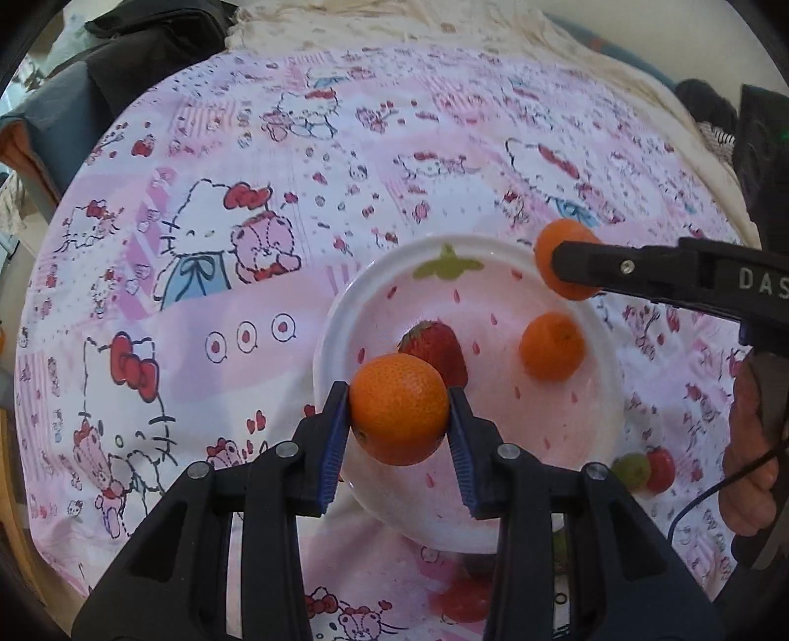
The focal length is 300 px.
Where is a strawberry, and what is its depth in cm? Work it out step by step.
Position in the image: (431, 341)
Edge pixels: (410, 329), (467, 370)
Apparent span = sqrt((467 - 410)^2 + (370 - 329)^2) = 70 px
True span: about 4.0 cm
Depth = focal length * true span / apparent span = 300 * 4.0 / 70 = 17.1 cm
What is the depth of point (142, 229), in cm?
16.7
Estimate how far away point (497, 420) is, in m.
0.17
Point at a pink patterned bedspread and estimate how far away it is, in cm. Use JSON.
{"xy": [203, 241], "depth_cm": 17.7}
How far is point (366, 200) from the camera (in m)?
0.22
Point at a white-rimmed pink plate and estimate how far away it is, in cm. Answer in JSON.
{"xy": [483, 286], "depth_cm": 20.8}
